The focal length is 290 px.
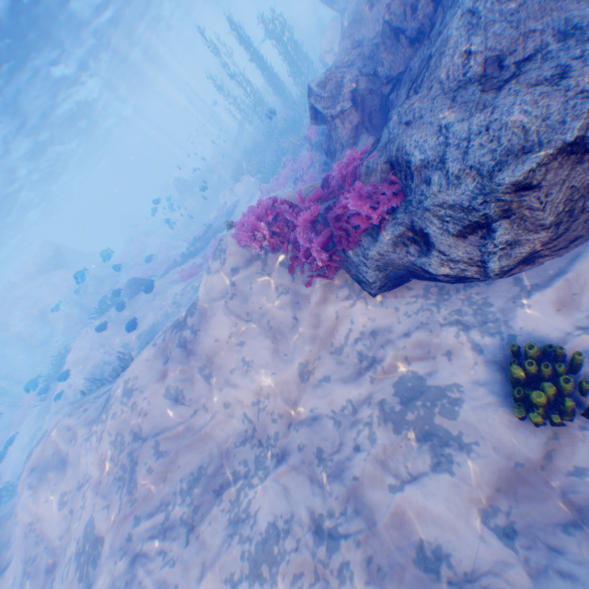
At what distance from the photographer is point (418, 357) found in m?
5.09

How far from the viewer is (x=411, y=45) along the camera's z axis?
6.87 meters

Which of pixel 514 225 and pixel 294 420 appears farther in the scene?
pixel 294 420

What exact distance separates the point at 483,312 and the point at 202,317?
5852 millimetres

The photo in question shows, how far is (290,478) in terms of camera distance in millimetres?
5102

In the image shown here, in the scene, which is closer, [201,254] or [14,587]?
[14,587]

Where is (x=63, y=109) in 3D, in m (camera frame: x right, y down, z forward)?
(-18.11, -14.57, 23.14)

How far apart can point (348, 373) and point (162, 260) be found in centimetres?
2726

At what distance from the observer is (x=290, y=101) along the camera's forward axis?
2203 centimetres

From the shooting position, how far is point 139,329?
15820mm

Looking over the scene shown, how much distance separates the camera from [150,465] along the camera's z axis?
20.3 ft

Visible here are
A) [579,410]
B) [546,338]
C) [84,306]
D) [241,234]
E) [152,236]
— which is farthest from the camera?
[152,236]

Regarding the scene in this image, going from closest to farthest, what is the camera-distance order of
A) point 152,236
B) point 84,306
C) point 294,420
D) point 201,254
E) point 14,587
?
1. point 294,420
2. point 14,587
3. point 201,254
4. point 84,306
5. point 152,236

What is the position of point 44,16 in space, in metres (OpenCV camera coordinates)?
(-11.69, -13.02, 13.77)

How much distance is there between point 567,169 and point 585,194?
1.50 feet

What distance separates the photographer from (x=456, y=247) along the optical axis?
4320 millimetres

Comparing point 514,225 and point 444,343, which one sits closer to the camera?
point 514,225

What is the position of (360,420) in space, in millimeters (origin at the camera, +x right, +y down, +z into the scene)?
(1139, 2174, 5098)

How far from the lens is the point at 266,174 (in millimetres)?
20188

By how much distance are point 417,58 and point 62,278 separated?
33582 mm

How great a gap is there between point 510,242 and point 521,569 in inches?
149

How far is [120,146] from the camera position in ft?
197

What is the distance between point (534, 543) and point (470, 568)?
75cm
